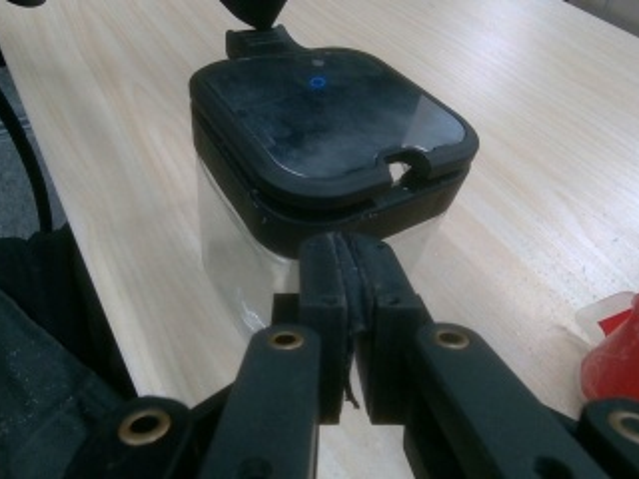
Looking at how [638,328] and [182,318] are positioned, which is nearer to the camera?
[638,328]

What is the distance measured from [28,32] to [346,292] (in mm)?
339

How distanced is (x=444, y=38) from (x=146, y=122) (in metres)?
0.28

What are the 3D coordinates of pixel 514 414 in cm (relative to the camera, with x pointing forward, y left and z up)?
(5.5, -2.4, -2.2)

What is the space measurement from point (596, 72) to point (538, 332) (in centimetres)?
32.3

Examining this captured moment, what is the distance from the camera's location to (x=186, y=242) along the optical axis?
0.21 metres

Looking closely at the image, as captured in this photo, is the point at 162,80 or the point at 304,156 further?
the point at 162,80

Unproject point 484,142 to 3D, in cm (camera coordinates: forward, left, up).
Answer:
(30.2, -11.2, 6.6)

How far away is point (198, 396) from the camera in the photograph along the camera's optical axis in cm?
15.9

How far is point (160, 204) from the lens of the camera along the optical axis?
217mm

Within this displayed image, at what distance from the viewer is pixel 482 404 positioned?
0.06 m

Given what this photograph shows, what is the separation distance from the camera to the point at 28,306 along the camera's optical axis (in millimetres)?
237

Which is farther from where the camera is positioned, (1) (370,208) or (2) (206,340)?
(2) (206,340)

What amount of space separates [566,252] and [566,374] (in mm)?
78

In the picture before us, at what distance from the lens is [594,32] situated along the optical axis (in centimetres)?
47.2

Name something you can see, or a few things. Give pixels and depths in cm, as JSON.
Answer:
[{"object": "container", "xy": [328, 128], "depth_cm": 11.9}]

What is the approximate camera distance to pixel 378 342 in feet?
0.25

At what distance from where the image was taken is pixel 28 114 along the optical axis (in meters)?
0.24
